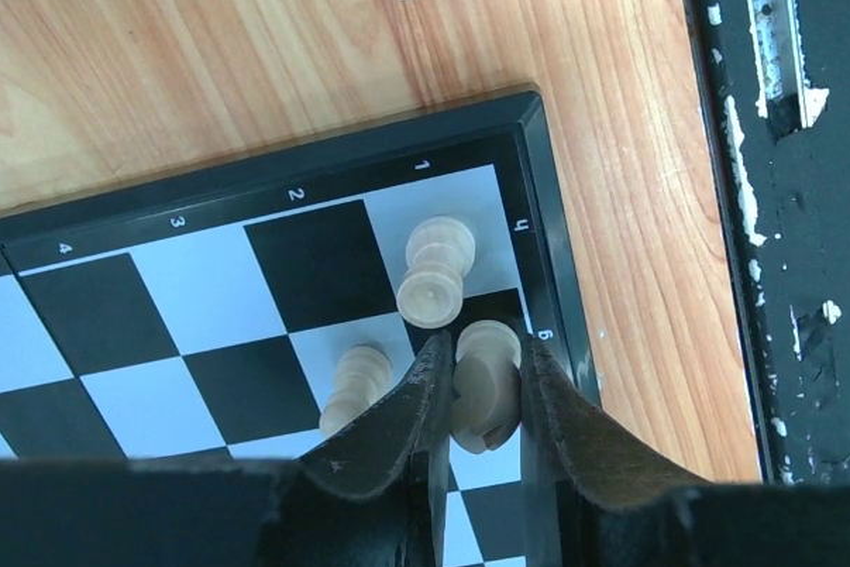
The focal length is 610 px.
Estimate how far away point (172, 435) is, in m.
0.18
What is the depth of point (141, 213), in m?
0.15
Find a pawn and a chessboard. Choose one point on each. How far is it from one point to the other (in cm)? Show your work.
Pawn: at (440, 250), depth ≈ 13.9 cm
Chessboard: at (124, 323), depth ≈ 16.3 cm
Offset in the image plane ≈ 8.9 cm
Depth offset = 16.3 − 13.9 = 2.4 cm
Straight-line distance = √(offset in the image plane² + depth offset²) = √(8.9² + 2.4²) = 9.2 cm
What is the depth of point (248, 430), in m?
0.18
